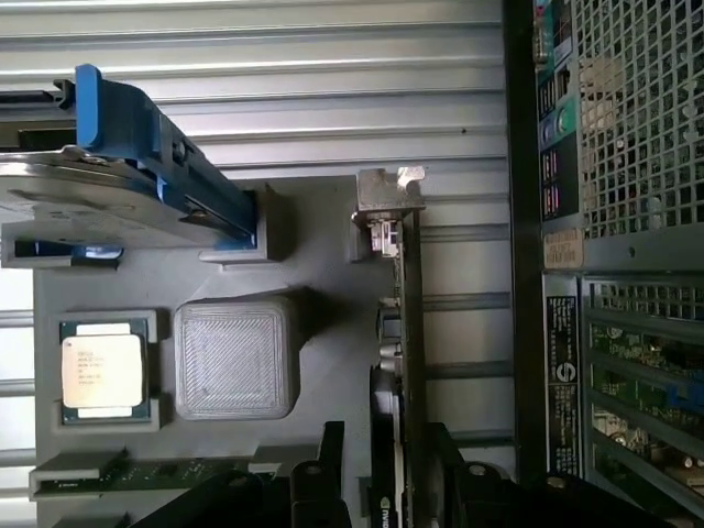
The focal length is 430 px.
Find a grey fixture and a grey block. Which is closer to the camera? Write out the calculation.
Grey fixture: pixel (320, 329), depth ~ 24.1 cm
Grey block: pixel (238, 358), depth ~ 10.0 cm
Comparison: 10.0 < 24.1
Closer to the camera: grey block
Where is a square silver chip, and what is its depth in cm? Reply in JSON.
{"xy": [103, 372], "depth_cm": 22.2}
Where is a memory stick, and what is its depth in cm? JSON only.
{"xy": [143, 472], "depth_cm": 22.4}
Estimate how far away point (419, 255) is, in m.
0.244
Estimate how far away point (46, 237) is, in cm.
18.7
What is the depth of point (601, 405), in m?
0.212
